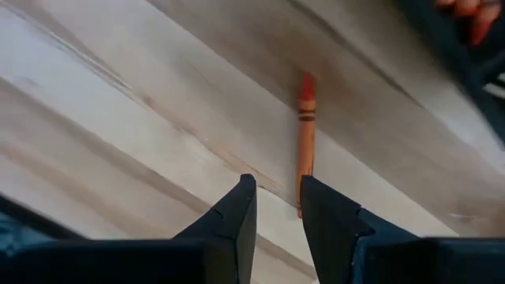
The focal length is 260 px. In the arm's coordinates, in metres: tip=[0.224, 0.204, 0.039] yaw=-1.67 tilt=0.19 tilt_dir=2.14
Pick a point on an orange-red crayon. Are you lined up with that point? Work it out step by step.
Orange-red crayon: at (308, 95)
Going straight down, the gripper lands at: (287, 137)
Error right in the picture ≈ 0.009 m
Error up in the picture ≈ 0.026 m
Picture right, in the arm's axes = (cos(yaw), sin(yaw)) = (cos(-1.67), sin(-1.67)) = (-0.099, -0.995)
Picture up, in the arm's axes = (-sin(yaw), cos(yaw)) = (0.995, -0.099)
Move = error right · picture right + error up · picture up = 0.009 · (-0.099, -0.995) + 0.026 · (0.995, -0.099) = (0.025, -0.012) m
Target = tip + move = (0.224, 0.204) + (0.025, -0.012) = (0.249, 0.192) m
Length of the move = √(0.025² + (-0.012)²) = 0.028 m
Lined up (within 0.02 m)? 0.028 ≥ 0.02, so no
